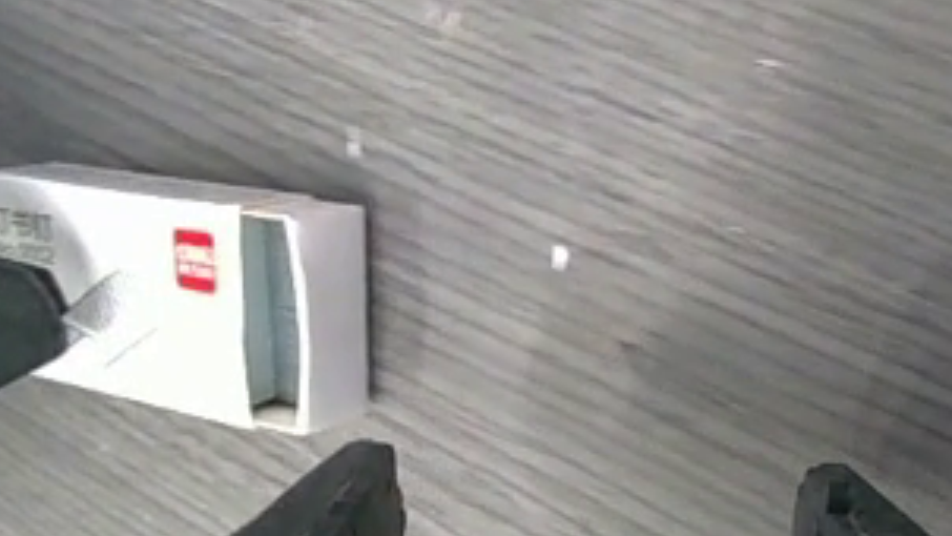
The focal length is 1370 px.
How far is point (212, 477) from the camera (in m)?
0.212
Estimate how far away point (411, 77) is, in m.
0.176
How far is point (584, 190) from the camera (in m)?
0.166
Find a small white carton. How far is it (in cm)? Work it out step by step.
Pixel: (206, 272)
Opposite edges: (152, 406), (181, 181)
Apparent size = sqrt((181 - 152)**2 + (406 - 181)**2) = 227 px
True size ~ 3.3 cm
Distance from the camera = focal length * true size / apparent size = 1370 * 3.3 / 227 = 19.9 cm
